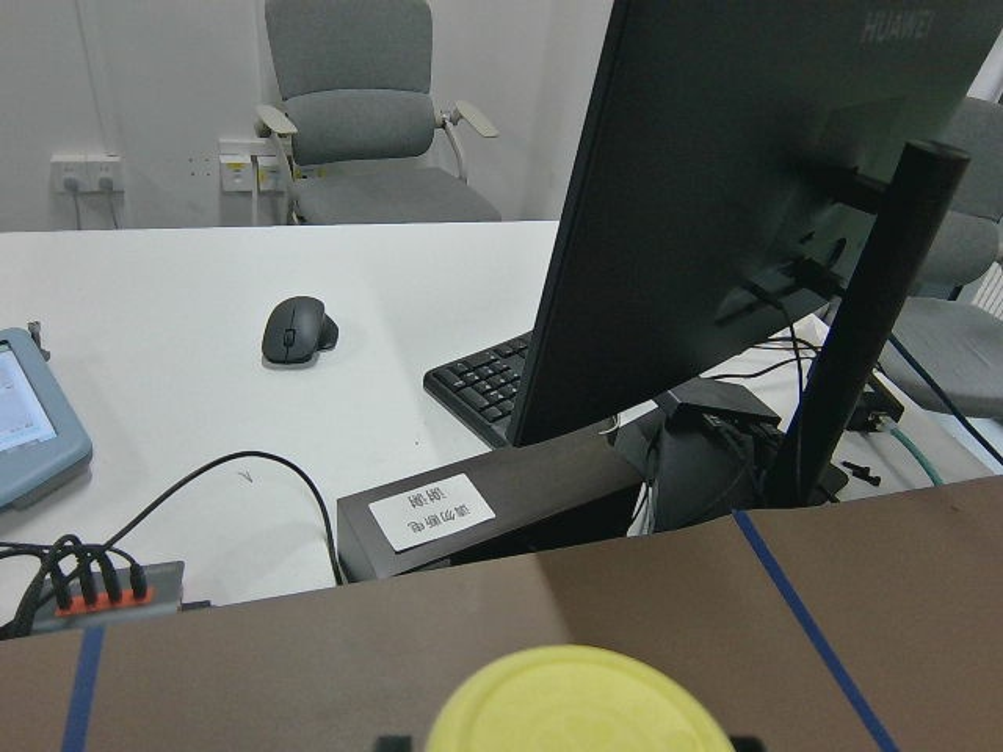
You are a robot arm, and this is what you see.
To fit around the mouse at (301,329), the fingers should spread 0.076 meters.
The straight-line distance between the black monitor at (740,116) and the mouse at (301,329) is 0.501 meters.
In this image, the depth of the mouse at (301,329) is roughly 0.761 meters.
